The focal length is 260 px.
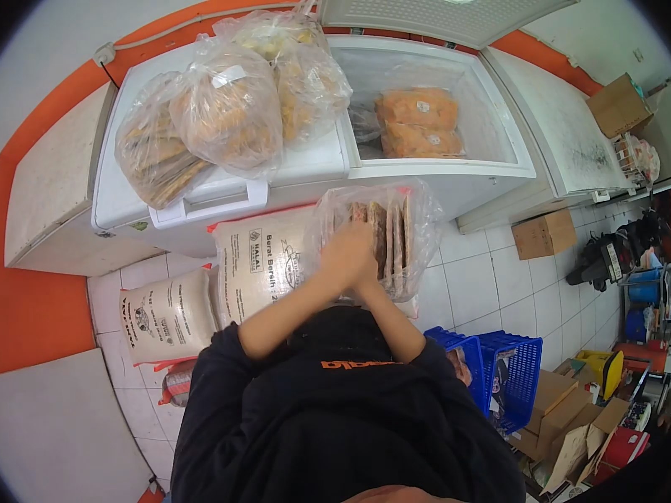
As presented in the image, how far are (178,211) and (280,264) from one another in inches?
11.42

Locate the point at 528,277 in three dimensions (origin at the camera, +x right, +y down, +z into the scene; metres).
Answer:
(1.466, 0.178, 1.543)

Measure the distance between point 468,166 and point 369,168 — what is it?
0.341 metres

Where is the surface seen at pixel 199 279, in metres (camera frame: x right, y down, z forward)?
(-0.554, 0.108, 0.946)

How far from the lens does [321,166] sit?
53.8 cm

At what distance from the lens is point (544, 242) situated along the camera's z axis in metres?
1.235

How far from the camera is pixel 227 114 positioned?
0.347m

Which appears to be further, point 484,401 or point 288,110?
point 484,401

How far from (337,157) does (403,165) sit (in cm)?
21.2

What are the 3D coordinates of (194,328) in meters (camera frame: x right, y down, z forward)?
(-0.553, 0.296, 0.868)

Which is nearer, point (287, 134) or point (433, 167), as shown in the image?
point (287, 134)

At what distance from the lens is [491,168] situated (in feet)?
2.306

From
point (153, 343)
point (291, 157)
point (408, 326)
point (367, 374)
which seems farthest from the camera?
point (153, 343)

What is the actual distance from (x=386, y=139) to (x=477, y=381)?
4.258ft

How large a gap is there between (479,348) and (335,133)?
1132mm

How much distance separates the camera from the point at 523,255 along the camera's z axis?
1.485m

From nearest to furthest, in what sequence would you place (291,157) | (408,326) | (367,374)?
(367,374)
(408,326)
(291,157)

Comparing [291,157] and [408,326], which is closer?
[408,326]

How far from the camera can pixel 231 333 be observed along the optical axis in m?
0.327

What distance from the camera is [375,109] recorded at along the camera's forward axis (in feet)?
3.588

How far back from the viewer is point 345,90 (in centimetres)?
44.4

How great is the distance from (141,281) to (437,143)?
5.723 feet

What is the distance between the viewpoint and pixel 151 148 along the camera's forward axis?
15.31 inches
